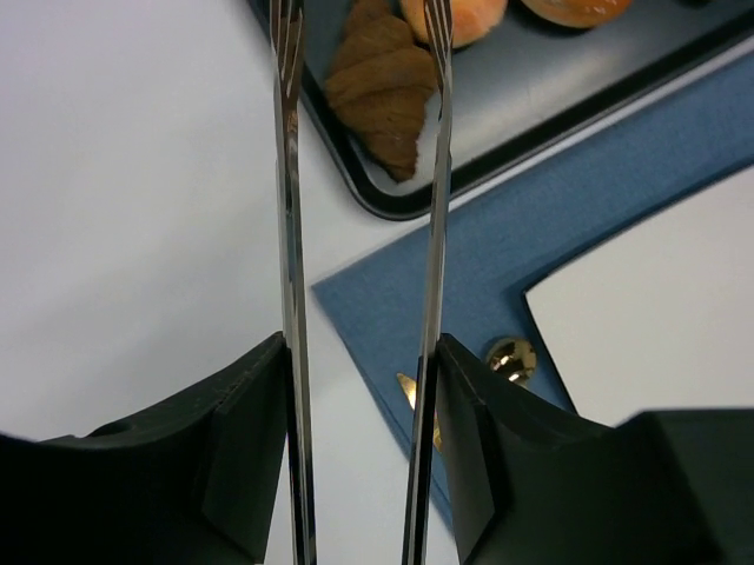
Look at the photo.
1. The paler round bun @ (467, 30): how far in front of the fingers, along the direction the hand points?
224 mm
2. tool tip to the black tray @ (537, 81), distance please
263 mm
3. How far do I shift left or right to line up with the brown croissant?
8 mm to the right
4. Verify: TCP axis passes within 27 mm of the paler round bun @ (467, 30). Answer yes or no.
no
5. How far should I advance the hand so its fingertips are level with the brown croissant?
184 mm
